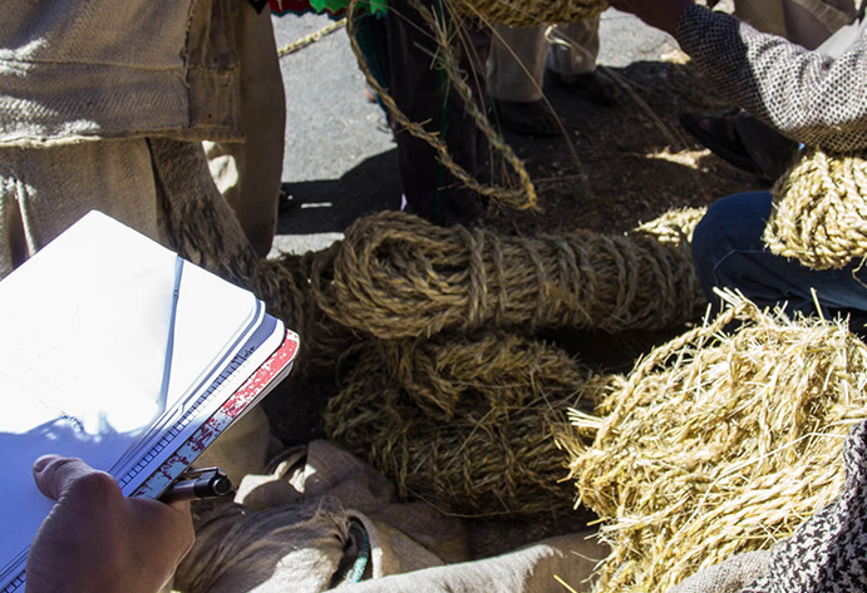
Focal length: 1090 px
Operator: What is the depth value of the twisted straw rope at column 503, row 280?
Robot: About 170.7 centimetres from the camera.
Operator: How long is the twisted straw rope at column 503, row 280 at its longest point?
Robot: Around 60.0 centimetres long.
